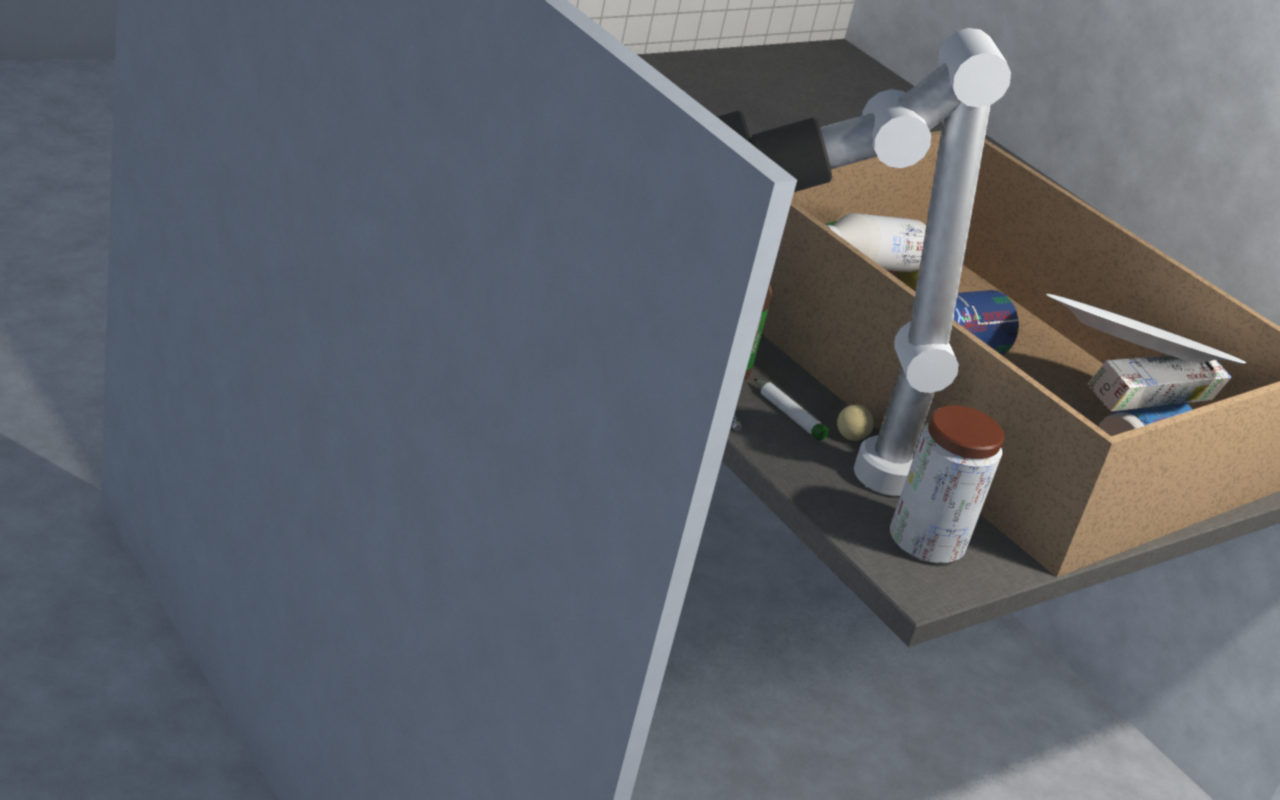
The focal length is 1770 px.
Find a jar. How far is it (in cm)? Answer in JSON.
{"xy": [947, 484], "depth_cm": 173.4}
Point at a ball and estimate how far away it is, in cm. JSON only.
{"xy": [855, 422], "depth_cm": 192.8}
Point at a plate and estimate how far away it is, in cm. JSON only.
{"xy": [1141, 336], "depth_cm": 188.8}
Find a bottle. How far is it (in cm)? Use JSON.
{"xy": [884, 239], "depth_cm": 208.5}
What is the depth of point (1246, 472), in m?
1.955
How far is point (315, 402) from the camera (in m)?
1.951
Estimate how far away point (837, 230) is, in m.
2.059
